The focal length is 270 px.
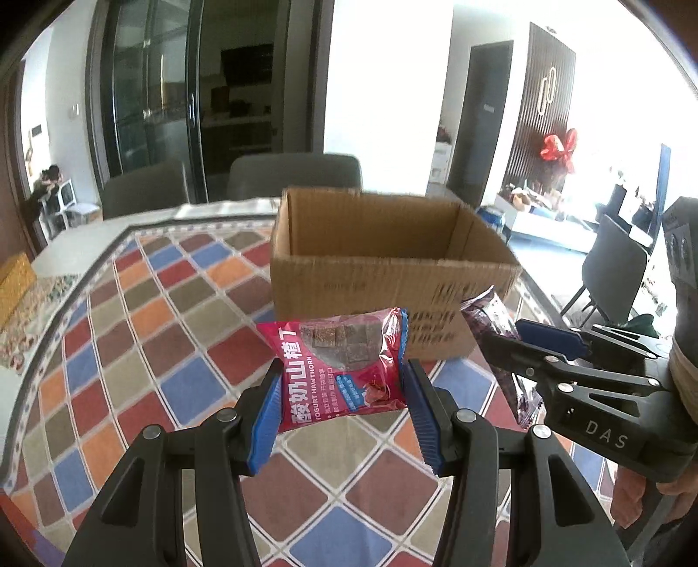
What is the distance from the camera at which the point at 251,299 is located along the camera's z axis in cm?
36.8

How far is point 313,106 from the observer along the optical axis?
1075 mm

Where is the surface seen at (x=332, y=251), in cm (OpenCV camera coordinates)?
(-1.7, -5.9, 35.2)

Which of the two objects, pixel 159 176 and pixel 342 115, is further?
pixel 342 115

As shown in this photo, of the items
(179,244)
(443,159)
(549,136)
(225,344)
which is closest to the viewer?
(225,344)

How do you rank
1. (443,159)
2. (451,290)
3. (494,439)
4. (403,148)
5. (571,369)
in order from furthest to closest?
(443,159) > (403,148) > (451,290) > (571,369) > (494,439)

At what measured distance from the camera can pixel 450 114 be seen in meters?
2.786

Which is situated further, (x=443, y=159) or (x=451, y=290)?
(x=443, y=159)

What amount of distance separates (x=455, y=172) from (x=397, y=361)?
3695 millimetres

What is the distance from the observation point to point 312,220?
0.318 m

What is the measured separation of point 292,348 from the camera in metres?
0.108

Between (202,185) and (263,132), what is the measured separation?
5.993 feet

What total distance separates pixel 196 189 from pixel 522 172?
8.944ft

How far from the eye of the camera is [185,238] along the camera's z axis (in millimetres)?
489

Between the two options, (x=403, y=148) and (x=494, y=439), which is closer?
(x=494, y=439)

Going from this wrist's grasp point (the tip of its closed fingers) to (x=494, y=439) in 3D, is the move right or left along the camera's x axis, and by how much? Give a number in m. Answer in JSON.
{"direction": "right", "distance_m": 0.043}

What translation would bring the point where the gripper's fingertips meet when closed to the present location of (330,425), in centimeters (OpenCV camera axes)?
(-1.5, 9.3, 11.3)

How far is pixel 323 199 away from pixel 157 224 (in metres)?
0.514

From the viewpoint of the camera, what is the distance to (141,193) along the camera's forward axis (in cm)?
63.9

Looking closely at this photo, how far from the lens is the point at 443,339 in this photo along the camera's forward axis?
0.273 meters

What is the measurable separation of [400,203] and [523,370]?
25.1 centimetres

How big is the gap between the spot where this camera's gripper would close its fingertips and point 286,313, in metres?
0.110

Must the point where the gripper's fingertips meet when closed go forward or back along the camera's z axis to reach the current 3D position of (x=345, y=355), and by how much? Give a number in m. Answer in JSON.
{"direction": "back", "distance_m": 0.020}

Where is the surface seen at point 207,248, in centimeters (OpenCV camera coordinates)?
(-26.5, -9.2, 46.0)

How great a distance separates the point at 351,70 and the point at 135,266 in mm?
1225

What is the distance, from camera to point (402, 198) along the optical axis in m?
0.307

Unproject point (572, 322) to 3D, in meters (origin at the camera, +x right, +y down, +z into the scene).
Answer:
(1.646, 0.184, 1.432)
